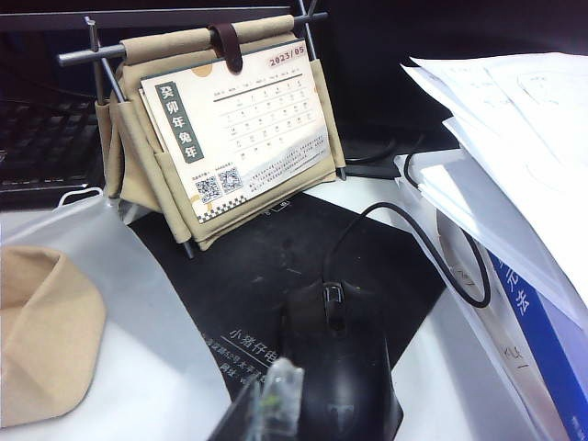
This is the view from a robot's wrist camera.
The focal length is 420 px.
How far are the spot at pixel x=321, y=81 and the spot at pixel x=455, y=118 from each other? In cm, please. approximately 17 centimeters
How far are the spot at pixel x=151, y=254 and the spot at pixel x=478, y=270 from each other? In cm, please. approximately 24 centimeters
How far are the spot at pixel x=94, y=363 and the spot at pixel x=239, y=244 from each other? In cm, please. approximately 13 centimeters
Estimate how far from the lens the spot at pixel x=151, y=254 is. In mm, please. approximately 327 millimeters
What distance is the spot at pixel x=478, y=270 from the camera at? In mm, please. approximately 283 millimeters
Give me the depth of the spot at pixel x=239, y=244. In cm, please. approximately 34 centimeters
